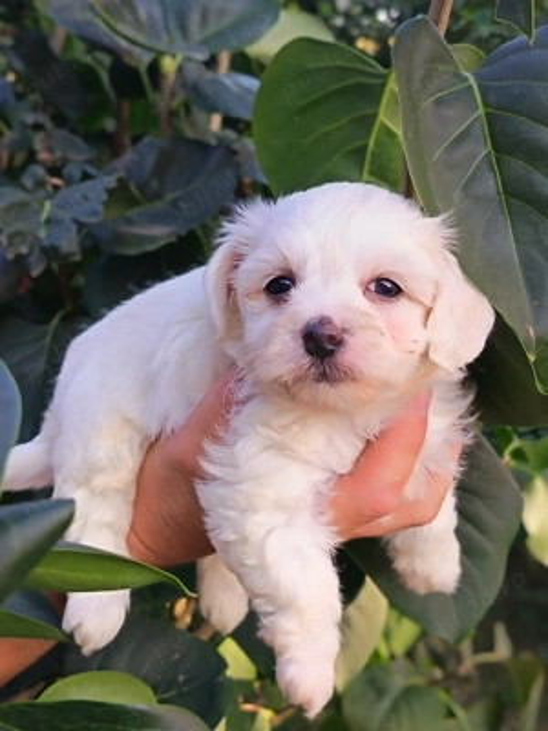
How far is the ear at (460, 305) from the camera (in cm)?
45.2
